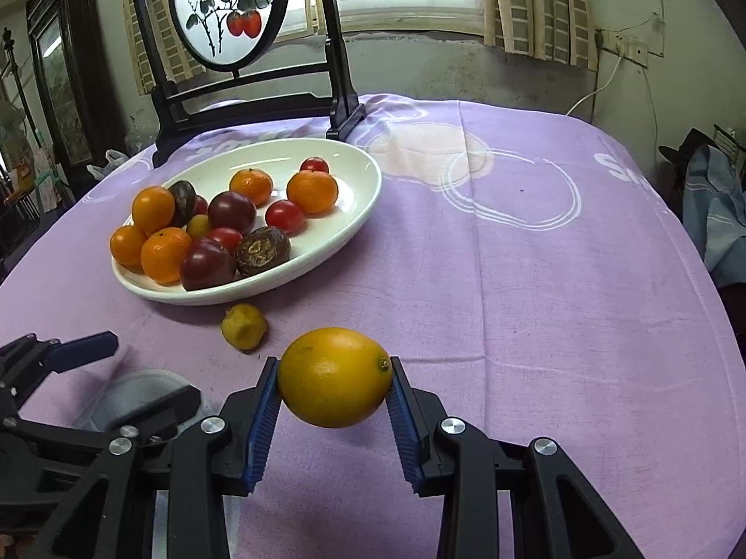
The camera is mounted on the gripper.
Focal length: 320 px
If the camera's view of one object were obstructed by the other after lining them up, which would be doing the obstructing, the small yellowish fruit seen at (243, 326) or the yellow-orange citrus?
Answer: The yellow-orange citrus
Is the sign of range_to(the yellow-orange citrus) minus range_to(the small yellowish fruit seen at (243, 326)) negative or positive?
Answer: Negative
